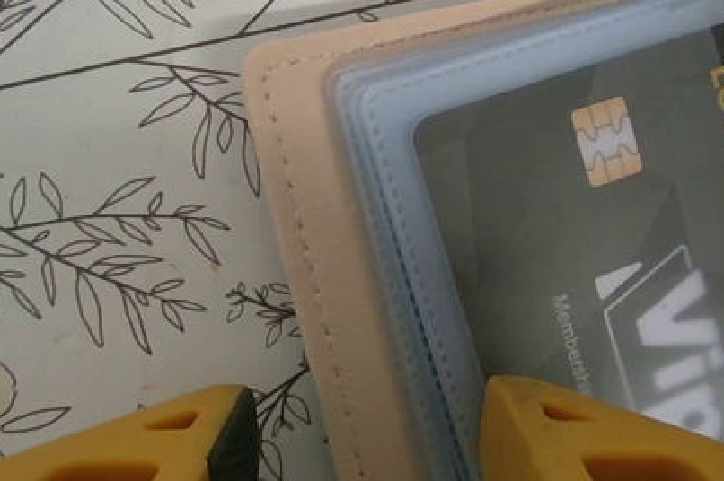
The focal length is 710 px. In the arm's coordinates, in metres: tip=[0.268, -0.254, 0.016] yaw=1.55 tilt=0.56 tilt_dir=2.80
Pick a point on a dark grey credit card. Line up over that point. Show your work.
Dark grey credit card: at (635, 243)
Spot straight below the gripper: (365, 410)
Offset right in the image ≈ 0.038 m
Offset up in the image ≈ 0.022 m
Image right, in the arm's axes = (cos(yaw), sin(yaw)) = (cos(1.55), sin(1.55)) = (0.021, 1.000)
Image up, in the arm's axes = (-sin(yaw), cos(yaw)) = (-1.000, 0.021)
Move = offset right · image right + offset up · image up = 0.038 · (0.021, 1.000) + 0.022 · (-1.000, 0.021) = (-0.021, 0.038) m
Target = tip + move = (0.268, -0.254) + (-0.021, 0.038) = (0.247, -0.216) m
Distance to move = √((-0.021)² + 0.038²) = 0.043 m
Lined up to begin with (within 0.02 m)? 0.043 ≥ 0.02, so no
